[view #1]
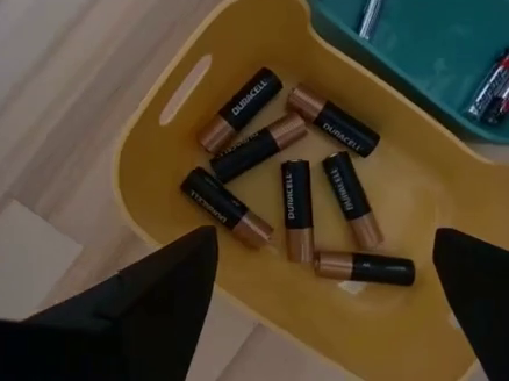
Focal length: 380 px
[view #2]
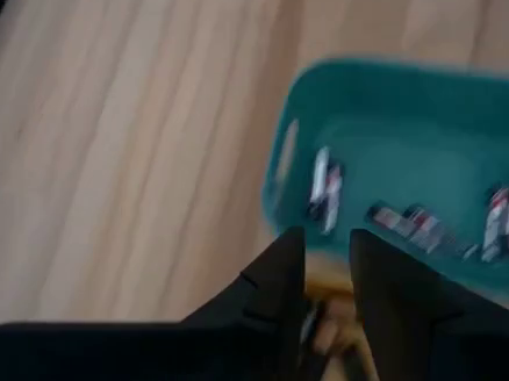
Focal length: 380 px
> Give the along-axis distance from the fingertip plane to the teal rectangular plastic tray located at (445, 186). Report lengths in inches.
Moving straight along its axis, the tool tip reaches the level of the teal rectangular plastic tray located at (445, 186) after 4.6 in.
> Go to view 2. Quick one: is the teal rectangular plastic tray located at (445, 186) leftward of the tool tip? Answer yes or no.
No.
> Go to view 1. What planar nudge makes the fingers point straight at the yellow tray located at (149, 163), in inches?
To aim the arm at the yellow tray located at (149, 163), jog it 2.6 in left and 0.4 in up.
